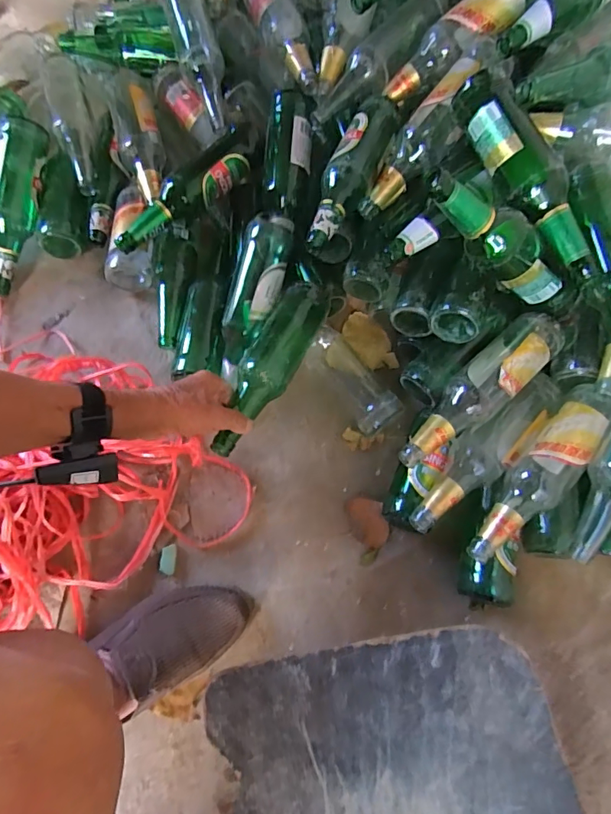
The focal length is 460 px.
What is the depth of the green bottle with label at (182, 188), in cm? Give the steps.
Endpoints: (116, 249), (249, 140)
True size ≈ 25.6 cm
Apparent size = √((249 - 116)² + (249 - 140)²) = 172 px
Distance = focal length × true size / apparent size = 460 × 25.6 / 172 = 68.5 cm
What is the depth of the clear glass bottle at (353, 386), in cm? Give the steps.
Endpoints: (315, 336), (393, 422)
True size ≈ 17.3 cm
Apparent size = √((393 - 315)² + (422 - 336)²) = 116 px
Distance = focal length × true size / apparent size = 460 × 17.3 / 116 = 68.6 cm
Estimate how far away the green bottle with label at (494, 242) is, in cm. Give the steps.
Endpoints: (443, 169), (564, 314)
True size ≈ 22.0 cm
Apparent size = √((564 - 443)² + (314 - 169)²) = 189 px
Distance = focal length × true size / apparent size = 460 × 22.0 / 189 = 53.5 cm
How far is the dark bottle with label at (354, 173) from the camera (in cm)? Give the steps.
Endpoints: (387, 98), (311, 251)
True size ≈ 23.5 cm
Apparent size = √((387 - 311)² + (251 - 98)²) = 171 px
Distance = focal length × true size / apparent size = 460 × 23.5 / 171 = 63.2 cm
